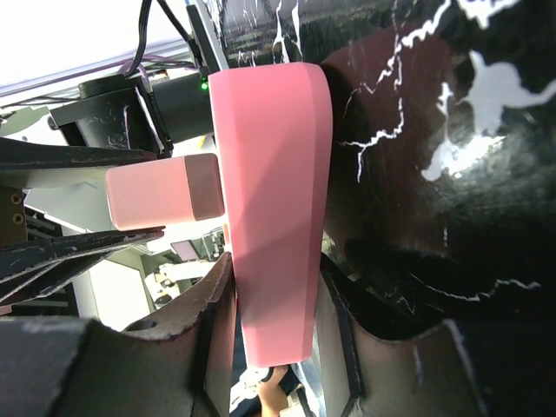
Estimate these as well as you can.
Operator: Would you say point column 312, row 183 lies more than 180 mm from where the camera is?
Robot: No.
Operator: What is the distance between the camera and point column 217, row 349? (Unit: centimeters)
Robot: I'd estimate 8.7 cm.
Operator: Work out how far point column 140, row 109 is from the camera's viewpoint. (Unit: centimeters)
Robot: I'd say 31.8 cm.
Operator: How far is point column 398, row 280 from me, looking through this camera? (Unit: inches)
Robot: 3.6 in.
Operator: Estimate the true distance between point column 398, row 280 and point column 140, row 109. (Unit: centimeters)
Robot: I'd say 30.2 cm.
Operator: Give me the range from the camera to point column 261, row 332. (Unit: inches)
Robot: 5.5 in or so.
